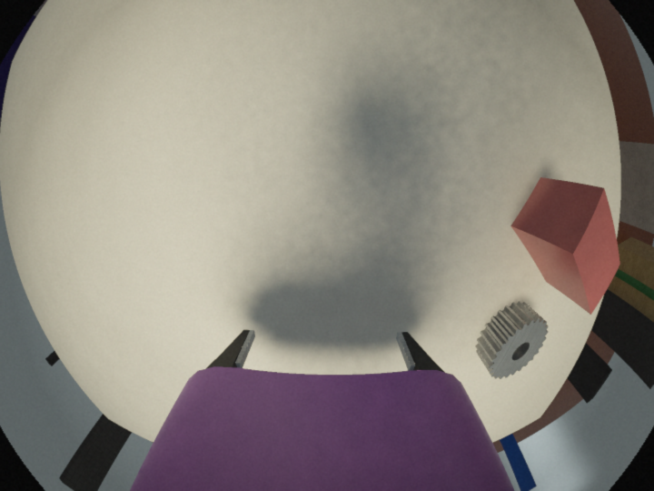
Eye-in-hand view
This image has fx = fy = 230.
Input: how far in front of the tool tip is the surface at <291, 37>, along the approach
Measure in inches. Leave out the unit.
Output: 0.3
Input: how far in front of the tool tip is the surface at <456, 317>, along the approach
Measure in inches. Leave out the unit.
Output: 0.2
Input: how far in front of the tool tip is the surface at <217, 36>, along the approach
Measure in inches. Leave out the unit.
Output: 0.3
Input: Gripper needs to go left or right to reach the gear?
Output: right
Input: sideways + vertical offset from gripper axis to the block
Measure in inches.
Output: 3.9 right, 2.4 up
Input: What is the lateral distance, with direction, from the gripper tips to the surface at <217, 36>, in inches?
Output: 2.1 left
